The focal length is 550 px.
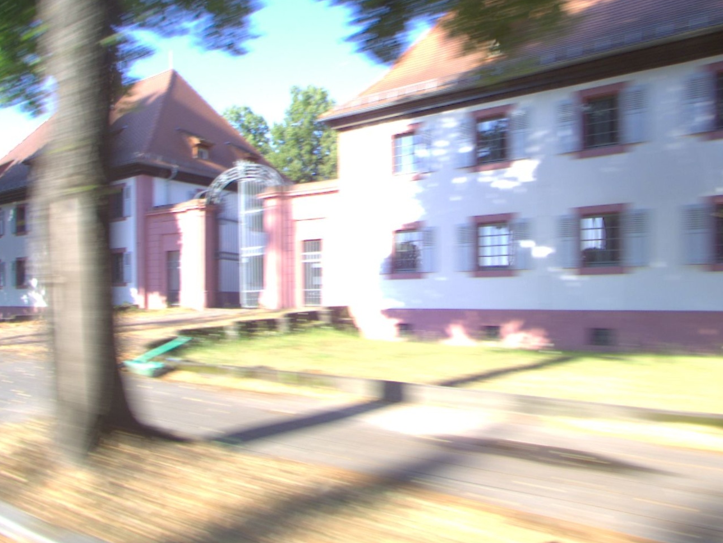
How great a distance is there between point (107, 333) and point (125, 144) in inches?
56.6

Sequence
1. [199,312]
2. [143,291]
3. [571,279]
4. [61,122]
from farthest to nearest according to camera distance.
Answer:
[143,291] > [199,312] > [571,279] > [61,122]

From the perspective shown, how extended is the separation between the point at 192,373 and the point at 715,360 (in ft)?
31.6

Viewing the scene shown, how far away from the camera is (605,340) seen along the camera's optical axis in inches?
542

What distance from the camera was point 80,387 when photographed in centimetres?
417

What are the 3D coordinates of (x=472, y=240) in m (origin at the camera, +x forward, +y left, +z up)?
(16.06, -3.30, 0.90)

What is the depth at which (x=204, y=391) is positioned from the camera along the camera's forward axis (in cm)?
776

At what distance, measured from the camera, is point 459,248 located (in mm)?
16271

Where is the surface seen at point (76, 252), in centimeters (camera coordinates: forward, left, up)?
(432, 212, 13)

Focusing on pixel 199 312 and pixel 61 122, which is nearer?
pixel 61 122

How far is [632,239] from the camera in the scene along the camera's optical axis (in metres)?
13.3

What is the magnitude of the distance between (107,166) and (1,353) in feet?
33.3

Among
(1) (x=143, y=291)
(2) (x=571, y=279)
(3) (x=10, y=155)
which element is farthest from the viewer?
(3) (x=10, y=155)

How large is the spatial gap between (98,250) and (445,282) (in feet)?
43.3

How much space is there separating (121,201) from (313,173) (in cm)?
3885

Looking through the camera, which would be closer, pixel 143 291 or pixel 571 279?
pixel 571 279

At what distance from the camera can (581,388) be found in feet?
24.1

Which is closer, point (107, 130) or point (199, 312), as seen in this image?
point (107, 130)

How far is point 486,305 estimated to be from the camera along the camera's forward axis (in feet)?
51.8

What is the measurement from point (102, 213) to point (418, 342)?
10.5m

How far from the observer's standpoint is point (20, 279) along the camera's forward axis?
109 ft

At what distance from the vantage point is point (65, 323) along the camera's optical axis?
432cm

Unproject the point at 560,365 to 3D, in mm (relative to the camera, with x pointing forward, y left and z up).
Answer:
(9600, -3577, -1625)
